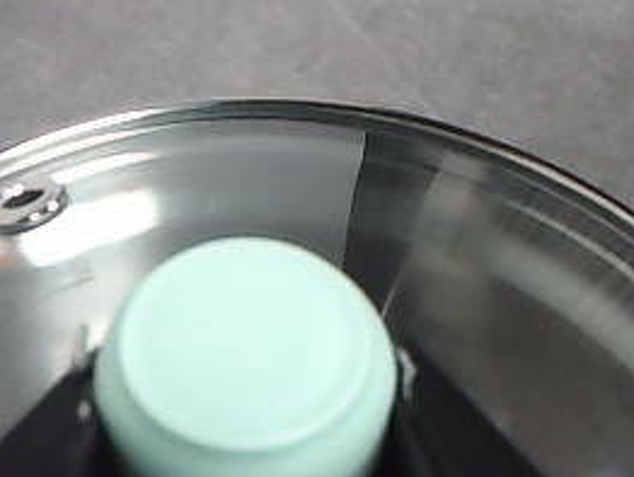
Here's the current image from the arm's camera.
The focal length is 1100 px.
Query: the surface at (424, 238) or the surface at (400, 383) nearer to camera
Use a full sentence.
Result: In the depth comparison of the surface at (424, 238) and the surface at (400, 383), the closer one is the surface at (400, 383).
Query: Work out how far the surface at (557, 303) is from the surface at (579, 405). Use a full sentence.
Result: The actual distance between the surface at (557, 303) and the surface at (579, 405) is close to 1.6 centimetres.
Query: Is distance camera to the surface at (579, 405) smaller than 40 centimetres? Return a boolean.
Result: True
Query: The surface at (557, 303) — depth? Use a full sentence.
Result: The surface at (557, 303) lies at roughly 18.3 centimetres from the camera.
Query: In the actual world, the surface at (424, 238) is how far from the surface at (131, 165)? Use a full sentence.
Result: The surface at (424, 238) and the surface at (131, 165) sit about 5.1 centimetres from each other.
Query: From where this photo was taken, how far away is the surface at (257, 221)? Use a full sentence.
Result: Along the camera's viewing axis, the surface at (257, 221) is 18.8 centimetres out.
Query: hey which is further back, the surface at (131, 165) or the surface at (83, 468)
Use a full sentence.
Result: Between the surface at (131, 165) and the surface at (83, 468), the one lying at greater depth is the surface at (131, 165).
